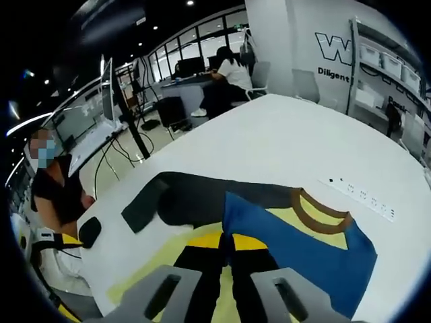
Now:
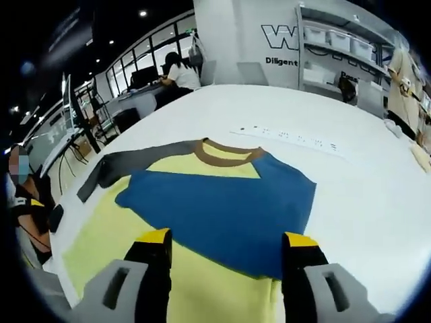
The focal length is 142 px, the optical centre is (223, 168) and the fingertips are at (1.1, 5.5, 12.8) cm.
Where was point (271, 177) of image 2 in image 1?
[354, 249]
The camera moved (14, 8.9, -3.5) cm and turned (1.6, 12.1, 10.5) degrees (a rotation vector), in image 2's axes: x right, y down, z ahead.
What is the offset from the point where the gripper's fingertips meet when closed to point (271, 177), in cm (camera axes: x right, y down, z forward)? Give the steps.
Match in image 1: (354, 249)
Lens distortion: too large to triangulate
Estimated depth: about 21.0 cm
Right of the camera: about 7.3 cm
Down from the camera: about 1.3 cm
Offset = (right, down, depth) - fingertips = (7.3, 1.3, 21.0) - (1.1, 5.5, 12.8) = (6.2, -4.2, 8.2) cm
Is that point where the fingertips would close? no
